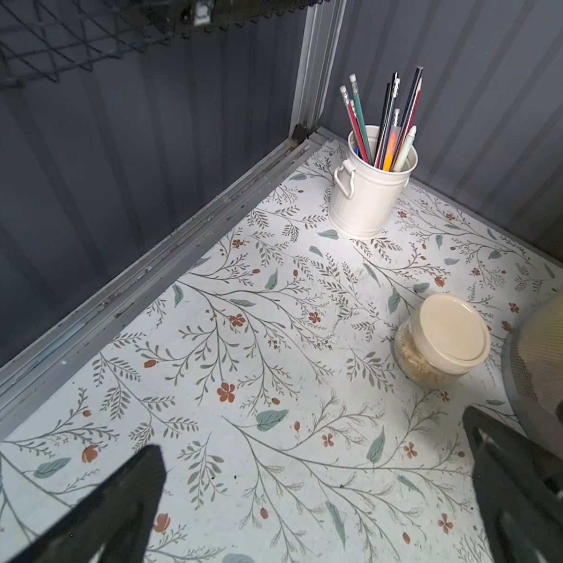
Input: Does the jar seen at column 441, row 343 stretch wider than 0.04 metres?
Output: yes
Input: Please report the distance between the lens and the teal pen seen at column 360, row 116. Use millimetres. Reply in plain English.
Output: The teal pen seen at column 360, row 116 lies at roughly 399 millimetres from the camera.
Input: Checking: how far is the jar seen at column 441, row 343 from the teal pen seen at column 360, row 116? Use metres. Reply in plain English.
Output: Measured in 3D, the distance from the jar seen at column 441, row 343 to the teal pen seen at column 360, row 116 is 0.276 metres.
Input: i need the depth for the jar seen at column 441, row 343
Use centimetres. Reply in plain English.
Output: From the lens, the jar seen at column 441, row 343 is about 31.3 centimetres away.
